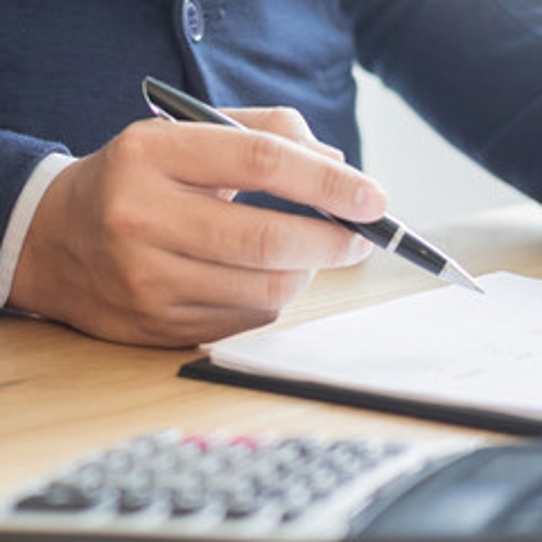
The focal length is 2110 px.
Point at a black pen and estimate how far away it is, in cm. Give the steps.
Location: (371, 231)
Edge pixels: (145, 82), (479, 290)
Size in pixels = sqrt((479 - 145)^2 + (290 - 82)^2) = 393 px
Physical size ≈ 13.0 cm
Distance = focal length * physical size / size in pixels = 2110 * 13.0 / 393 = 69.8 cm
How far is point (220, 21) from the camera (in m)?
0.911
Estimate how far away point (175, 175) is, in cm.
69.0
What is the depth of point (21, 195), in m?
0.738
